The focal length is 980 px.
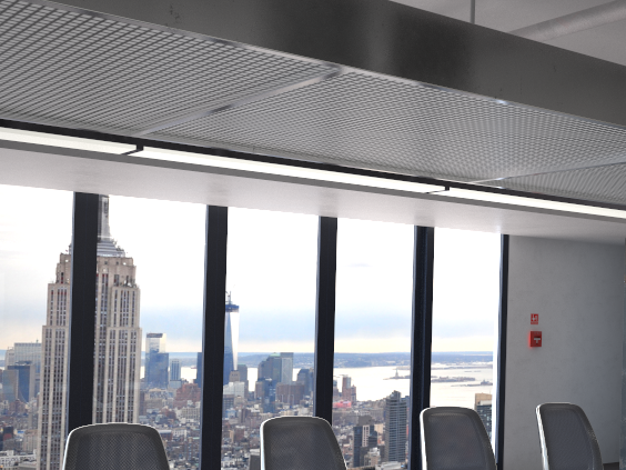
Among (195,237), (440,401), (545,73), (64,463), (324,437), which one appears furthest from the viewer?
(440,401)

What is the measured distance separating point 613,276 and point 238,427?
5122mm

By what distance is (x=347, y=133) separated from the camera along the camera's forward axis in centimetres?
352

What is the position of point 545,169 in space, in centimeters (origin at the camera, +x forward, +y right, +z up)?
(409, 97, 28)

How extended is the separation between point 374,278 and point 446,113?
6.44 metres

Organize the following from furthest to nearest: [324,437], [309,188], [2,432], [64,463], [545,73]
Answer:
1. [2,432]
2. [309,188]
3. [324,437]
4. [64,463]
5. [545,73]

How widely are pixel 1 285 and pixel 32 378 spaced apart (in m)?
0.74

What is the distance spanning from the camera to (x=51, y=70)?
276 centimetres

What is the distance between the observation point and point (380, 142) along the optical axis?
367cm

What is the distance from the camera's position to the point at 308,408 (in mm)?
8986

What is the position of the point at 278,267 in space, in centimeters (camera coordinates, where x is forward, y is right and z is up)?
(889, -31, -29)

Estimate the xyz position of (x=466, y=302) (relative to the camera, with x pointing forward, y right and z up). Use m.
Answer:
(10.05, 1.58, -0.70)

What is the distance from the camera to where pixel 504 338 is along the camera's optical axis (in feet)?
33.8

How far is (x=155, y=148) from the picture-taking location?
16.4 ft

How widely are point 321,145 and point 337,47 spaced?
1305mm

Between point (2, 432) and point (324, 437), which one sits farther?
point (2, 432)

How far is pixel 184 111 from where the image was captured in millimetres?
3246

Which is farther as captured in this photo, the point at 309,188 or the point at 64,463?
the point at 309,188

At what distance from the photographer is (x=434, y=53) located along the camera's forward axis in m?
2.65

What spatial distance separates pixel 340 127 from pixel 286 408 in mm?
5803

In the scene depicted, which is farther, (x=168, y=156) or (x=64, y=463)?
(x=168, y=156)

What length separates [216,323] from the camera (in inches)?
335

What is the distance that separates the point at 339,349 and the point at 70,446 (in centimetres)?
514
